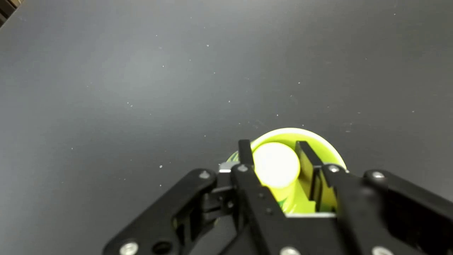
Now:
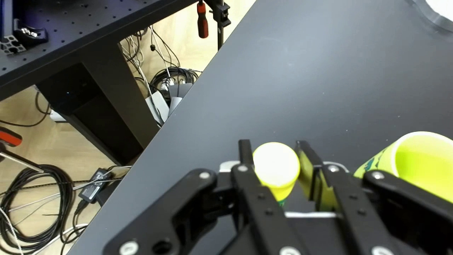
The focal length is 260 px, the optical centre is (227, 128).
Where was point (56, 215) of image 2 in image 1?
out of view
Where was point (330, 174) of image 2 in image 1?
on the gripper
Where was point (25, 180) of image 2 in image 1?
out of view
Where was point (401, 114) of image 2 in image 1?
[301, 81]
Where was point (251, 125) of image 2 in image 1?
[94, 92]
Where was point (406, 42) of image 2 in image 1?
out of view
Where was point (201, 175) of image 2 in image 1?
on the gripper
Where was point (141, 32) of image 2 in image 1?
out of view
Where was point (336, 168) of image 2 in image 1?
on the gripper
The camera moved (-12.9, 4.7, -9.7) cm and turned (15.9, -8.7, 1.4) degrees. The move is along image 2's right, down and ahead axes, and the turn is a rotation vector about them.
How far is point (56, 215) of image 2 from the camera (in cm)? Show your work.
In image 1: out of view, so can't triangulate
Depth by eye ≈ 103.6 cm
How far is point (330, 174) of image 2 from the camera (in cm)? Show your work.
In image 1: it moves with the camera, so can't triangulate
Depth by eye ≈ 12.3 cm
